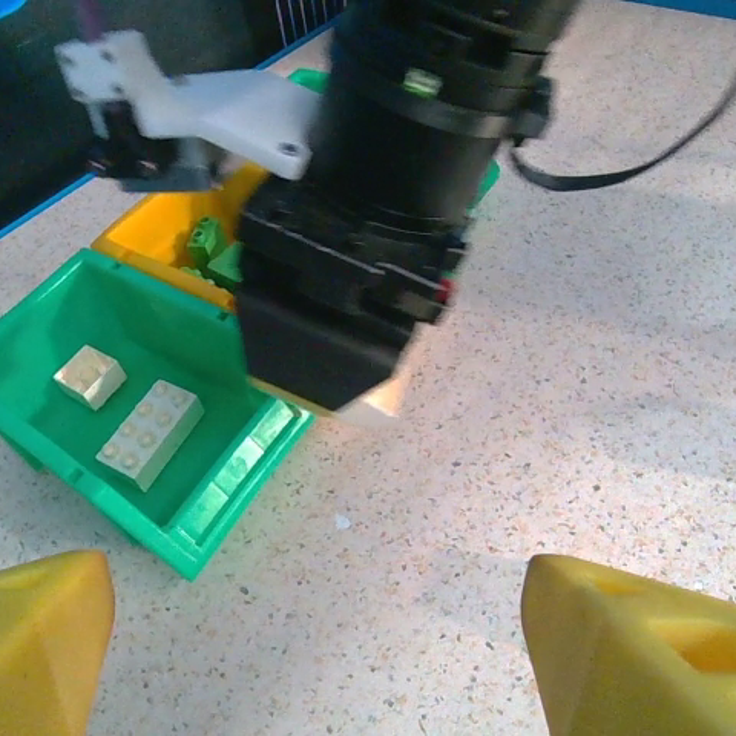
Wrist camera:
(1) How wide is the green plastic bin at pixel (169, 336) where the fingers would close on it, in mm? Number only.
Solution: 119
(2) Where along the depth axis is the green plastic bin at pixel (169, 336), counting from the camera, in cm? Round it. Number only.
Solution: 38
